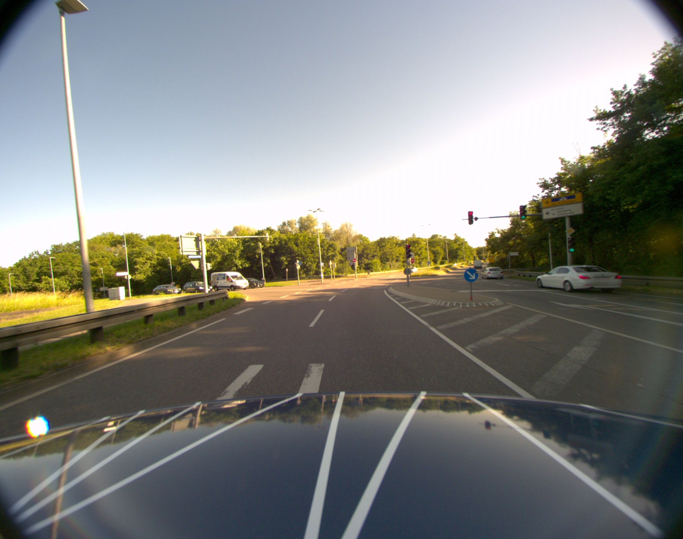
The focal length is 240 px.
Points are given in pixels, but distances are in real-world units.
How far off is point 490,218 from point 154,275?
74569mm

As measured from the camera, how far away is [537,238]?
96.5ft

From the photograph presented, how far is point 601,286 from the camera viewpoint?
35.9ft

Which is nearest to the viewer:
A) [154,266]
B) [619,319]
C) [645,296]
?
[619,319]

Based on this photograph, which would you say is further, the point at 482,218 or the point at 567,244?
the point at 567,244

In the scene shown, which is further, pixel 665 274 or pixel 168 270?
pixel 168 270

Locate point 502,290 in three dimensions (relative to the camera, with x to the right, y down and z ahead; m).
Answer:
(10.72, 1.20, 16.06)

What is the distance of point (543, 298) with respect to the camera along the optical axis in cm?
1172

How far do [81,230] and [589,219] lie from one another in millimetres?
31689

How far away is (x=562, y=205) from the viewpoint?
1795 centimetres

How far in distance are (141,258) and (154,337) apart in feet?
254

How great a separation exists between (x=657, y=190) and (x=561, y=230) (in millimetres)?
14591

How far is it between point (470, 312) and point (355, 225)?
7263 centimetres

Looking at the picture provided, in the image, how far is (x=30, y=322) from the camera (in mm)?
9564

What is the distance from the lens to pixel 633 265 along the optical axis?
17.8m

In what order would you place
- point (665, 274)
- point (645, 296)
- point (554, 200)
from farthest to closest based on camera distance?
point (554, 200), point (665, 274), point (645, 296)

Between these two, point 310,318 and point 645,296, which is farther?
point 645,296

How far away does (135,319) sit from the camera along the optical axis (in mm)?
5702

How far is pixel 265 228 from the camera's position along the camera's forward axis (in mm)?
58678

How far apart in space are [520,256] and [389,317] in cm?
3935

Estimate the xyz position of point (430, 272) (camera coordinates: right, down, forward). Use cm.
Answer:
(1546, -3, 4226)

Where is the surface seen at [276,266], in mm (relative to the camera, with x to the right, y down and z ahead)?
(-16484, -1507, 59920)

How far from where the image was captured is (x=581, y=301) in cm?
1041
